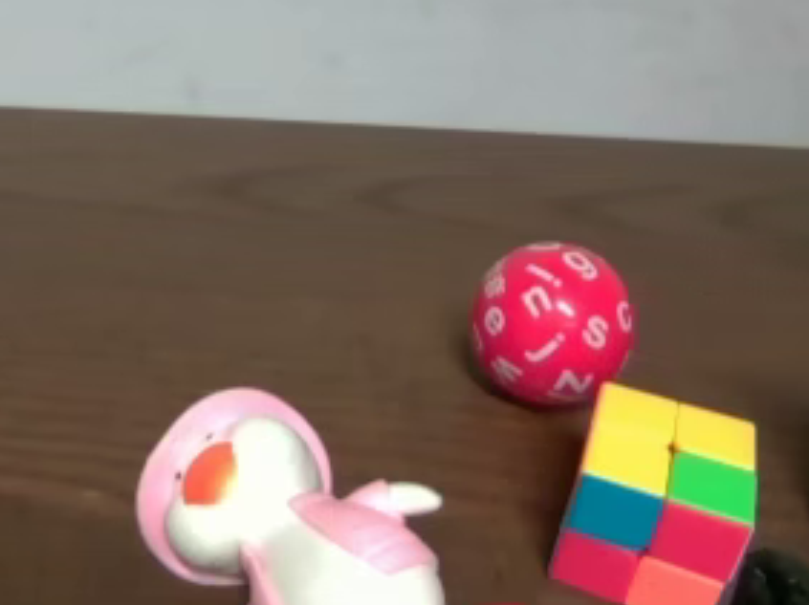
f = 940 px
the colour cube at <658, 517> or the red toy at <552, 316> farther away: The red toy
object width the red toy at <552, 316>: 5.8 cm
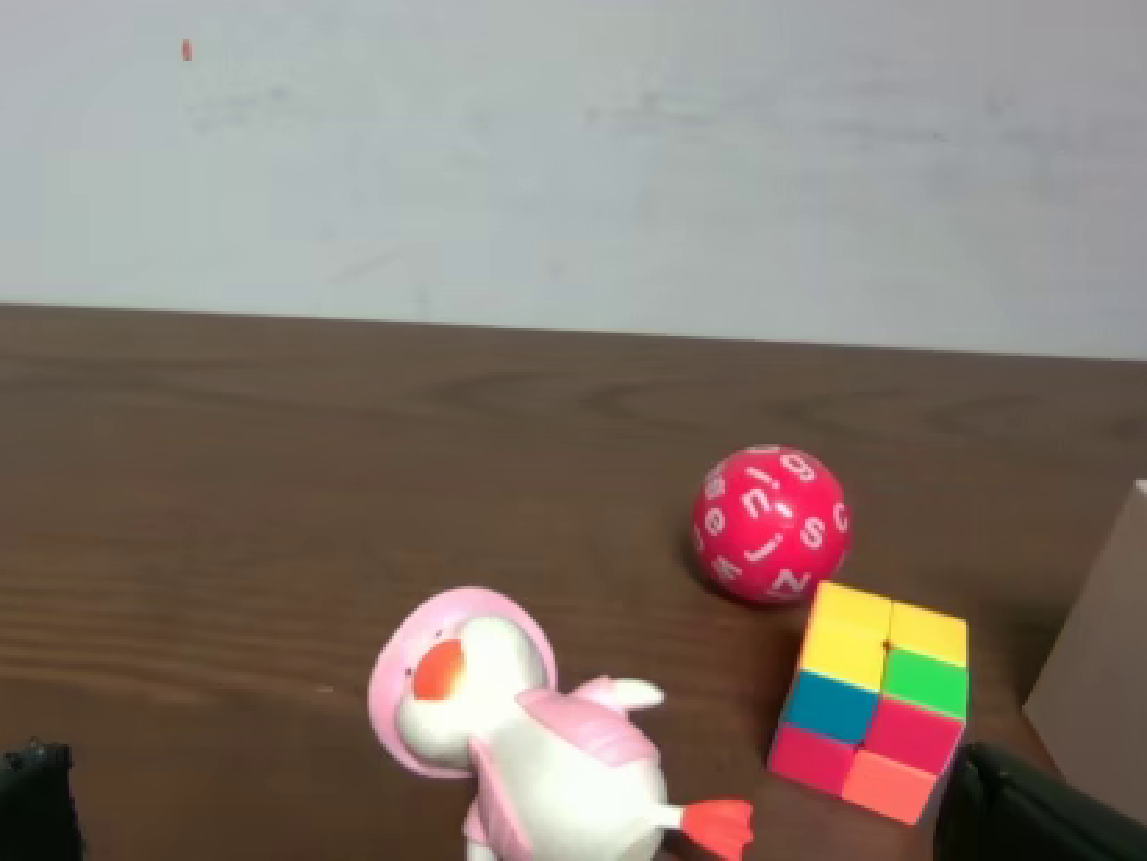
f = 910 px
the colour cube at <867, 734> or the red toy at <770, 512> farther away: The red toy
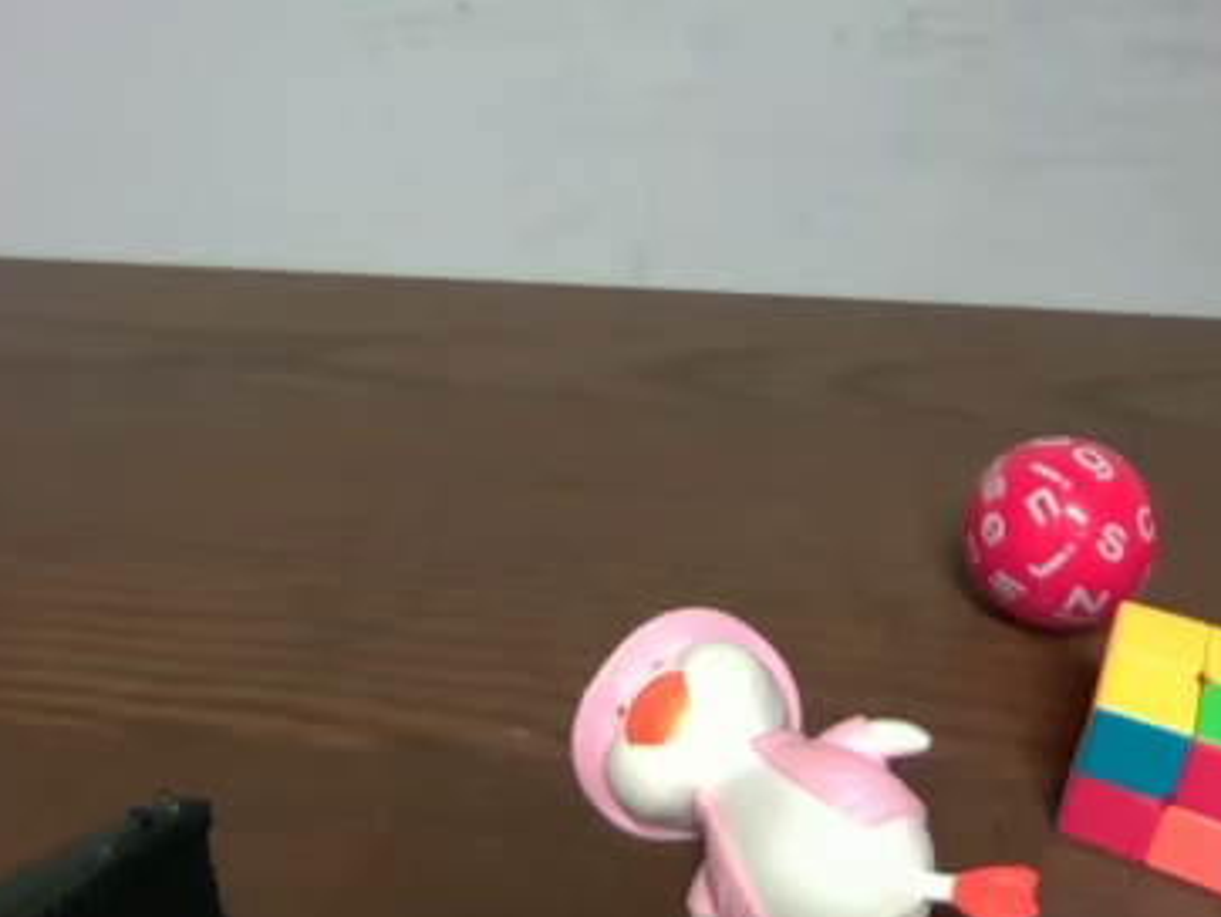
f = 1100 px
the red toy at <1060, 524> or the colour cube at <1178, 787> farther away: The red toy
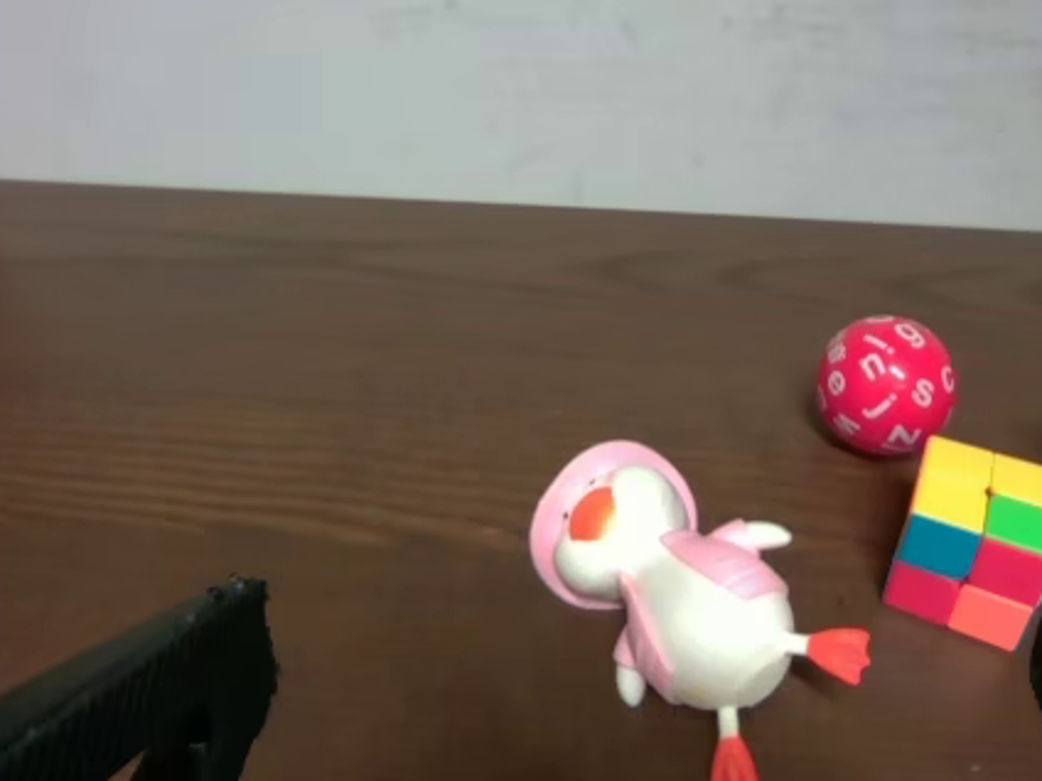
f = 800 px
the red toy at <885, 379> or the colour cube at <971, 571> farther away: The red toy
